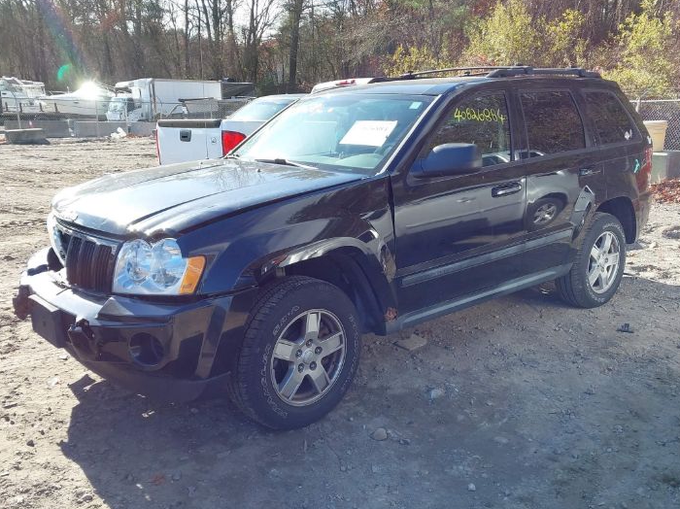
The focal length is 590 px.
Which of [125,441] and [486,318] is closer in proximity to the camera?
[125,441]

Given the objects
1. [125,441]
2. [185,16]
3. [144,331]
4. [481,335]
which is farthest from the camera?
[185,16]

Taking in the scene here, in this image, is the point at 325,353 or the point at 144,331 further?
the point at 325,353

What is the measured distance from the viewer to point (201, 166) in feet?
13.3

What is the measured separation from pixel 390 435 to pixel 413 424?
0.58 feet

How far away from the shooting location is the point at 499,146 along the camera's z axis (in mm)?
4095

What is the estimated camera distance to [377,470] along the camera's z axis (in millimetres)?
2927

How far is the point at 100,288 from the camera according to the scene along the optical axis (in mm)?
2949

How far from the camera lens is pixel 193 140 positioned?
9460 millimetres

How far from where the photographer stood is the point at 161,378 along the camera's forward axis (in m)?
2.79

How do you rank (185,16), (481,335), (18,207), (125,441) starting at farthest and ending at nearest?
(185,16), (18,207), (481,335), (125,441)

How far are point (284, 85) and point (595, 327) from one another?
40.6m

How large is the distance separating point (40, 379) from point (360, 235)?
228 cm

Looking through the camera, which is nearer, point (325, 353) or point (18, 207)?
point (325, 353)

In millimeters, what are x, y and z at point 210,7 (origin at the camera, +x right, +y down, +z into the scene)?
(-9507, -18158, 44104)

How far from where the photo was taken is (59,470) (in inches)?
115

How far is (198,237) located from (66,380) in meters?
1.73

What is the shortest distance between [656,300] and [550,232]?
164 cm

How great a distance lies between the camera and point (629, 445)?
311 cm

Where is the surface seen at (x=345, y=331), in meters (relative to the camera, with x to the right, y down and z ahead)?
(0.03, 0.43, 3.32)

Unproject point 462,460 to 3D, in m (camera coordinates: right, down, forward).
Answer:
(0.63, 1.06, 2.99)

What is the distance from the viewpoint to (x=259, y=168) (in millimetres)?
3827

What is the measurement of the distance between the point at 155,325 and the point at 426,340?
7.72 ft
